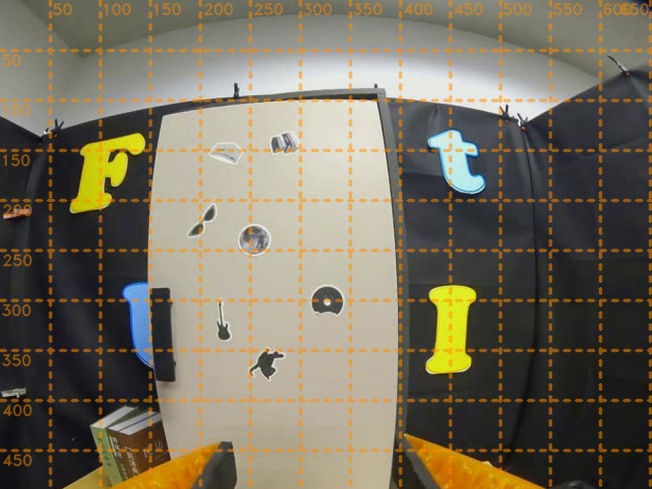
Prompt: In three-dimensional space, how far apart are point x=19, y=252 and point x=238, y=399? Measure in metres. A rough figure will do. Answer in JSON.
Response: {"result_m": 0.93}

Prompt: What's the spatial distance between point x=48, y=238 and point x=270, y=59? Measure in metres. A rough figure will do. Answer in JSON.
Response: {"result_m": 1.13}

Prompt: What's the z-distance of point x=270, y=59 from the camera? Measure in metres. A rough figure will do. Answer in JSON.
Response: {"result_m": 1.18}

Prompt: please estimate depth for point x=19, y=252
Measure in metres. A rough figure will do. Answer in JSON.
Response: {"result_m": 0.70}

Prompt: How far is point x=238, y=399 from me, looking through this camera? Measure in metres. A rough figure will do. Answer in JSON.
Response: {"result_m": 0.36}

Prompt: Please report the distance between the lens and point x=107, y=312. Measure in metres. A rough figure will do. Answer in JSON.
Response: {"result_m": 0.77}

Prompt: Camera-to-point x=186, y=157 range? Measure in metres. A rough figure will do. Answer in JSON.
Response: {"result_m": 0.41}

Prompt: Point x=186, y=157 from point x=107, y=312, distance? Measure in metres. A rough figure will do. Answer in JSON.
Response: {"result_m": 0.65}

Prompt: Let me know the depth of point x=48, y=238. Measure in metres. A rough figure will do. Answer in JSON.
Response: {"result_m": 0.77}

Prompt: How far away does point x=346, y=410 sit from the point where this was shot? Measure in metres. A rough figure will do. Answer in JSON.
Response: {"result_m": 0.37}

